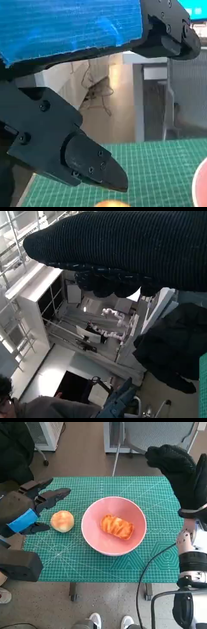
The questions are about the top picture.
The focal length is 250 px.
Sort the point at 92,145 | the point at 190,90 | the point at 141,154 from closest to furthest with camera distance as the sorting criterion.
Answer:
the point at 92,145
the point at 141,154
the point at 190,90

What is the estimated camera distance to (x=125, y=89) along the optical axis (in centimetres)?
279.0

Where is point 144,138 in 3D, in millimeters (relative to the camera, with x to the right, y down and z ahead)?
(278, 233, 1650)

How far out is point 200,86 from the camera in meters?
1.030

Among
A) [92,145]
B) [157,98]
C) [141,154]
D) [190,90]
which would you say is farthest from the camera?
[157,98]

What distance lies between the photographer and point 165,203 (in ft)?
1.162

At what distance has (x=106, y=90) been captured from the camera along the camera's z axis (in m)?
2.810

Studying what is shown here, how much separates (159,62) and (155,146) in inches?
28.10

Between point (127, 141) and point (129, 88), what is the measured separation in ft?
3.732

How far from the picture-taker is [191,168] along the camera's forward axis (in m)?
0.419

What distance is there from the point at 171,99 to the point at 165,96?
3.4cm

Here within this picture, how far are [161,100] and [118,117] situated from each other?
32.23 inches

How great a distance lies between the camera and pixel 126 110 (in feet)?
7.465

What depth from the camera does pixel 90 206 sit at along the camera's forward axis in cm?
36.5

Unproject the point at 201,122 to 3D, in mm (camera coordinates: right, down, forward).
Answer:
(448, 90, 1097)

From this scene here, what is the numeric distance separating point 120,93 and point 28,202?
7.669 ft

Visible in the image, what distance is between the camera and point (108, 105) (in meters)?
2.414

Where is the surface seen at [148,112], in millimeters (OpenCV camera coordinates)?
(284, 58, 1560)

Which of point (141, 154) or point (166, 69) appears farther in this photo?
point (166, 69)

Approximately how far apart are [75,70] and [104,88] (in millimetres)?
754

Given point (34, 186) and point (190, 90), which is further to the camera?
point (190, 90)

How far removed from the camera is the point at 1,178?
3.337 ft

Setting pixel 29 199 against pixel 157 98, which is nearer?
pixel 29 199
